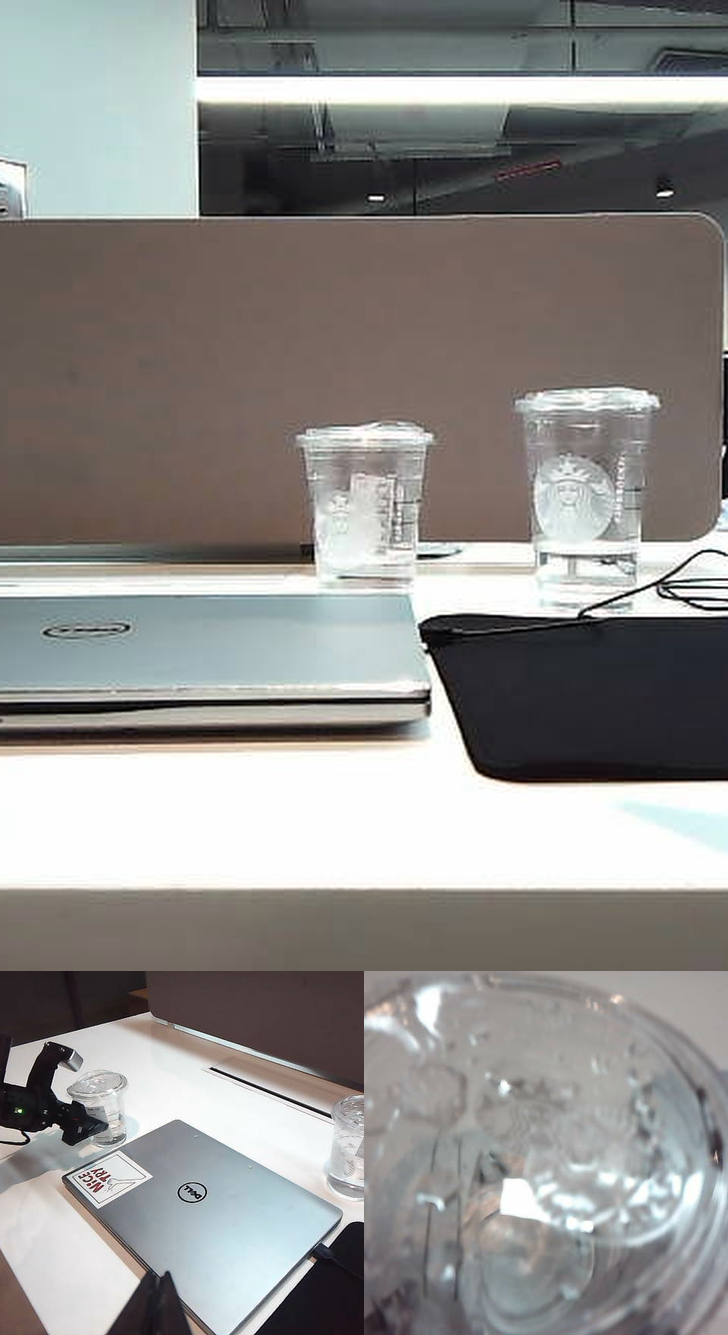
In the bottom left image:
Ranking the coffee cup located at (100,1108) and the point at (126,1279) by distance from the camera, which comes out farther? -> The coffee cup located at (100,1108)
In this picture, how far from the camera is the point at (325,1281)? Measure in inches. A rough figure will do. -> 15in
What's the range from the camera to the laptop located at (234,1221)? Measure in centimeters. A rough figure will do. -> 43cm
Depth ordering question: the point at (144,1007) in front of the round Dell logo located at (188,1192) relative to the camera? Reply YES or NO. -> NO
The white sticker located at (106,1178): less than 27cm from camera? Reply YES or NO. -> NO
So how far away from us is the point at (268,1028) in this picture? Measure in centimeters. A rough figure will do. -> 82cm
